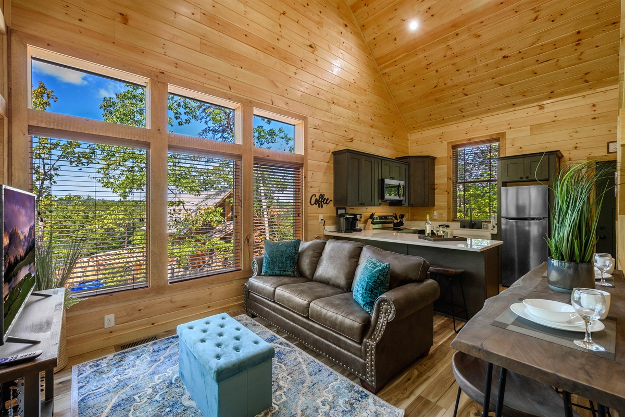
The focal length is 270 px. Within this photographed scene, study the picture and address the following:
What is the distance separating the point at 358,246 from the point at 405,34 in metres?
4.13

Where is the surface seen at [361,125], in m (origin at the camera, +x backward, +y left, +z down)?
(-5.44, -0.97, -1.64)

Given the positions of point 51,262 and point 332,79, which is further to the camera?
point 332,79

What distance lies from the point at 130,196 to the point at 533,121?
640 centimetres

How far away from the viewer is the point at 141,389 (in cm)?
208

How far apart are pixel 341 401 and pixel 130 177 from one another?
289cm

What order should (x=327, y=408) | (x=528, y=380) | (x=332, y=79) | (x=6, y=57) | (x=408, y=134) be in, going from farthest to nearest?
1. (x=408, y=134)
2. (x=332, y=79)
3. (x=6, y=57)
4. (x=327, y=408)
5. (x=528, y=380)

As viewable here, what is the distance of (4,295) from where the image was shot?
1226 mm

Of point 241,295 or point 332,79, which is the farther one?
point 332,79

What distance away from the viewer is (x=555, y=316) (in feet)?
3.67

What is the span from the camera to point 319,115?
15.3 ft

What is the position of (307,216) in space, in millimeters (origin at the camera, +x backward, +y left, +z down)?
(-4469, 81, 123)

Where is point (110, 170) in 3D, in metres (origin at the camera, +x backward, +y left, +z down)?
(-2.79, 2.05, -0.39)

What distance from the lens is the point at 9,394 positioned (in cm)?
156

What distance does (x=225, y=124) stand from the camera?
3688 mm

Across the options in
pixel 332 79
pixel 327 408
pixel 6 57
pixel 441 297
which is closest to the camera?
pixel 327 408

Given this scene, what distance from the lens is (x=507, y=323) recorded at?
117cm

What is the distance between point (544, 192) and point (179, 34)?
5.59 m

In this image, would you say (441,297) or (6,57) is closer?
(6,57)

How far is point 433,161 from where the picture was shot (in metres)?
6.20

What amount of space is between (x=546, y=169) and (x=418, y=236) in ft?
8.30

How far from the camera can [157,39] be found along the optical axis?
120 inches

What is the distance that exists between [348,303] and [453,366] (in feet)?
3.73
